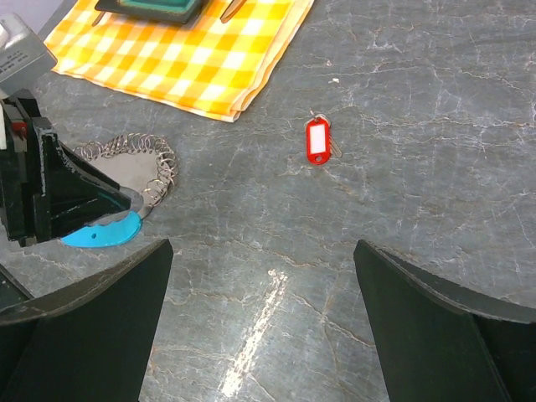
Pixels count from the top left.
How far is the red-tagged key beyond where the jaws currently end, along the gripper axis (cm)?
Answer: About 17.7 cm.
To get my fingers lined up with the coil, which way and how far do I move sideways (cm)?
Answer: Something like 15.7 cm to the left.
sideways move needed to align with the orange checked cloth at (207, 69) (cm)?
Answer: My estimate is 6.8 cm to the left.
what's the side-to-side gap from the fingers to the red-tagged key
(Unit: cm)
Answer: I'd say 5.1 cm to the right.
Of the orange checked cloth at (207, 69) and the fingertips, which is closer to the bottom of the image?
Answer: The fingertips are closer to the bottom edge than the orange checked cloth at (207, 69).
